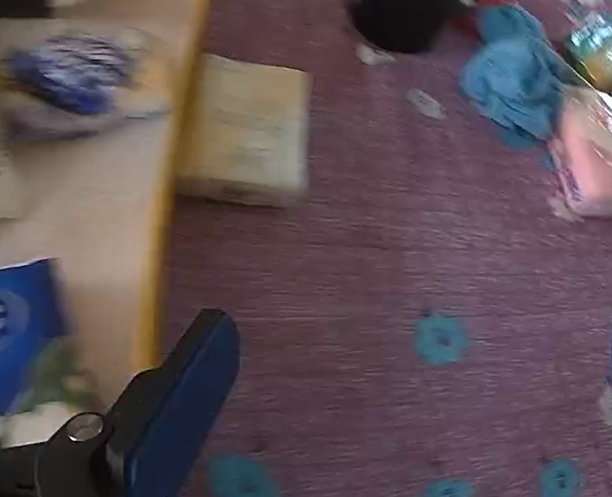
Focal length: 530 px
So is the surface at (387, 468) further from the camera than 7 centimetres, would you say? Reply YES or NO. YES
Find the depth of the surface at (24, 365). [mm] around 137 millimetres
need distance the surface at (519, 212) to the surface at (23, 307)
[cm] around 21.3 centimetres
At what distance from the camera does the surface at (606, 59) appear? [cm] around 29.6 centimetres
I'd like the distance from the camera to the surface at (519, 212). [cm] around 23.9 centimetres
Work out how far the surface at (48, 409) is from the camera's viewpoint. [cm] around 13.4 centimetres
